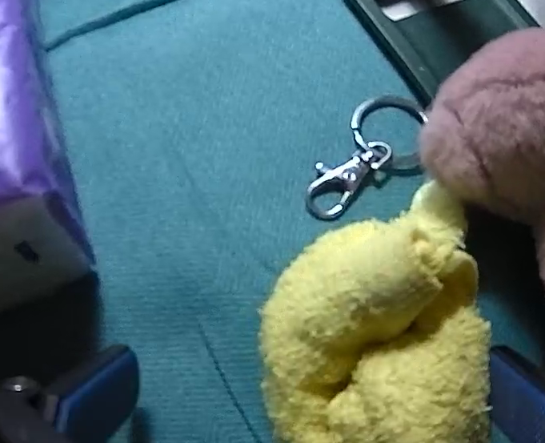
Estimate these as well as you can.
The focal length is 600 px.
In this image, the depth of the teal blanket near (x=186, y=126) is roughly 8.1 in.
Comparing pixel (x=90, y=373) with pixel (x=254, y=369), the nearer to the camera is pixel (x=90, y=373).
From the lens, pixel (x=504, y=102) is about 6.1 in away.
